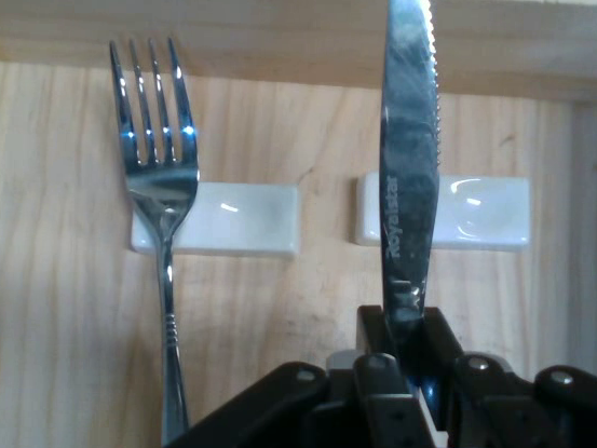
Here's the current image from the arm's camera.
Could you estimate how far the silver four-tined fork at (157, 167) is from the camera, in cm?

around 29.2 centimeters

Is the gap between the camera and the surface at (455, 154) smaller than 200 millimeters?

no

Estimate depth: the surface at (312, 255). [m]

around 0.309 meters

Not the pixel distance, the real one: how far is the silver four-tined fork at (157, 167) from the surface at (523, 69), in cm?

around 16.9 centimeters

